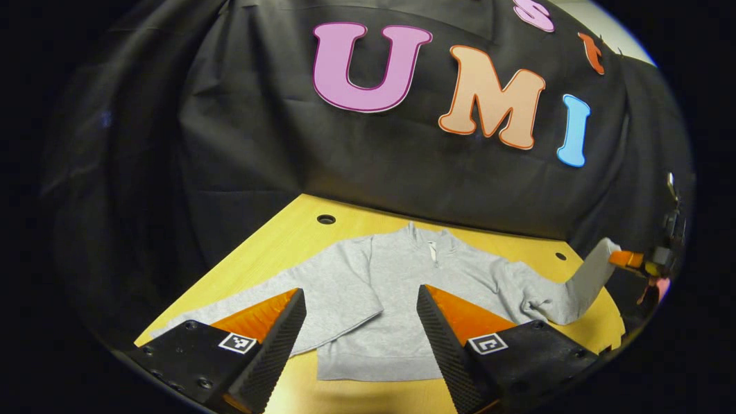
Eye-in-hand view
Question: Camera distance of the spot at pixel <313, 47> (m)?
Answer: 0.469 m

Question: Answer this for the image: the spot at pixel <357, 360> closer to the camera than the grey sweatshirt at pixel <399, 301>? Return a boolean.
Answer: true

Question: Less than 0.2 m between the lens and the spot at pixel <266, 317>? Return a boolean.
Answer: true

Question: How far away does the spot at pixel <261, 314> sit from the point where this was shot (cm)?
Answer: 10.1 cm

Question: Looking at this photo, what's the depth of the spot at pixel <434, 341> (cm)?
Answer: 10.2 cm

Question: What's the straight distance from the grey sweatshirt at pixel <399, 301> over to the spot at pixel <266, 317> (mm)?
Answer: 328 mm

